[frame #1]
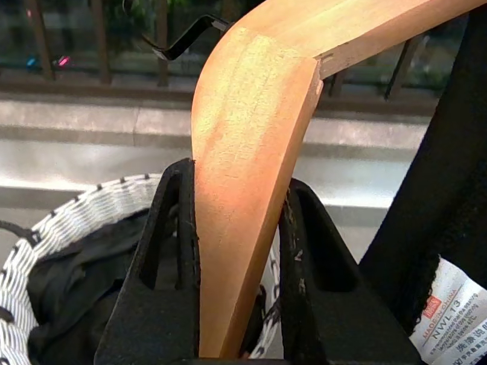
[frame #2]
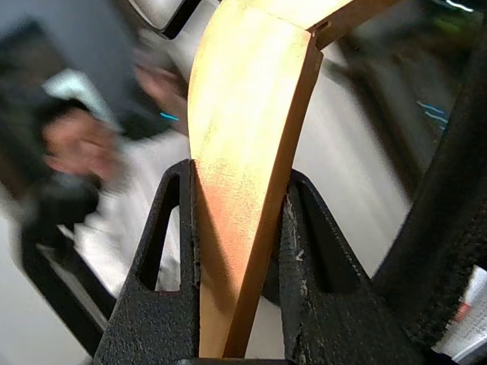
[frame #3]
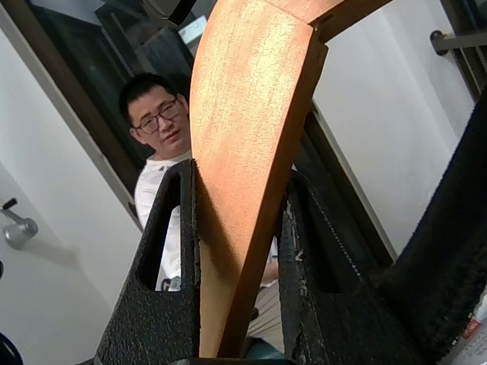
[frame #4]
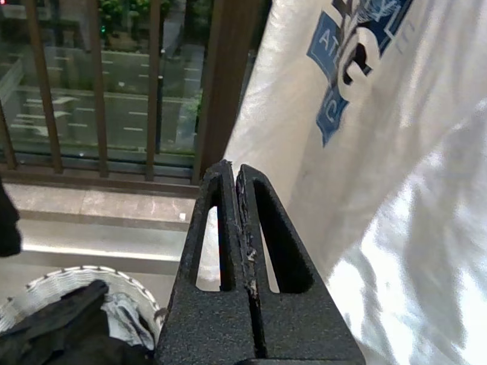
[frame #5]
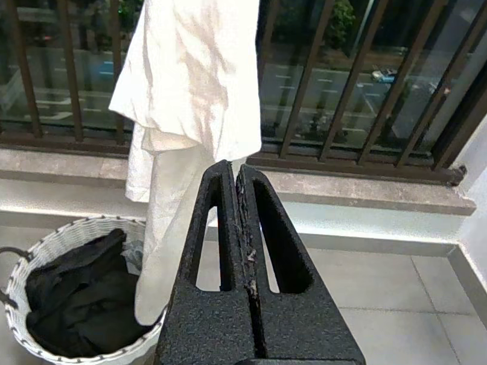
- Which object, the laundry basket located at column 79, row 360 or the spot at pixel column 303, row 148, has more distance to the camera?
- The spot at pixel column 303, row 148.
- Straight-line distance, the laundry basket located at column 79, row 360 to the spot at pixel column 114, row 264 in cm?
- 25.8 centimeters.
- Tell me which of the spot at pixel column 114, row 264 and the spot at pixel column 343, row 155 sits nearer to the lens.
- The spot at pixel column 114, row 264.
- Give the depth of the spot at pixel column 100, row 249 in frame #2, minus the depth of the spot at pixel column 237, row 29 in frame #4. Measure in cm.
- 18.0 centimeters.
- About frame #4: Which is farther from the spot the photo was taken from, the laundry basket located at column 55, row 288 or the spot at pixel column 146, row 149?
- The spot at pixel column 146, row 149.
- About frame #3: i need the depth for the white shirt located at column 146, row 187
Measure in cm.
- 114.7 centimeters.
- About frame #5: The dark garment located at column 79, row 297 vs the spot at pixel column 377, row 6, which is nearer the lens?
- The dark garment located at column 79, row 297.
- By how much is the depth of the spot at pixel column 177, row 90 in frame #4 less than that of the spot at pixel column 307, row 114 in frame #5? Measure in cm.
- 24.9 centimeters.
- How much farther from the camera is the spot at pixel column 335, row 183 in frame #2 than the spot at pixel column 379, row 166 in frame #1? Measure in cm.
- 60.2 centimeters.
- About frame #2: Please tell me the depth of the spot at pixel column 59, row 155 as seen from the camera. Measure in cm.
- 99.9 centimeters.
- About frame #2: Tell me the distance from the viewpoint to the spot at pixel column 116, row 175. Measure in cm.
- 108.3 centimeters.
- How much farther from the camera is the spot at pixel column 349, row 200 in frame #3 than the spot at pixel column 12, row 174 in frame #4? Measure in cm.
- 49.9 centimeters.
